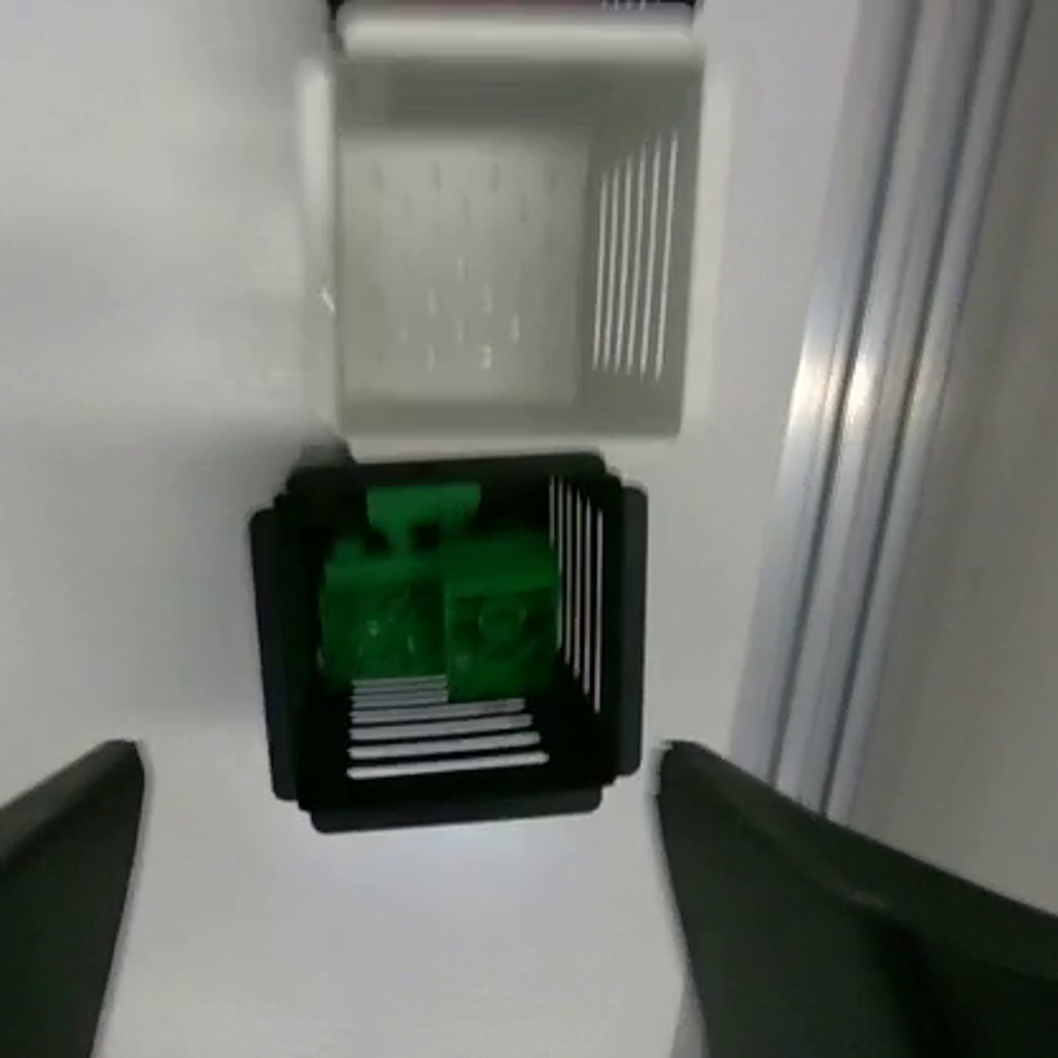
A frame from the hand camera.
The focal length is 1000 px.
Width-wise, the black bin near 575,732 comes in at 8.5 cm.
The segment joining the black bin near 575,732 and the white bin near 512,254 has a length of 14.4 cm.
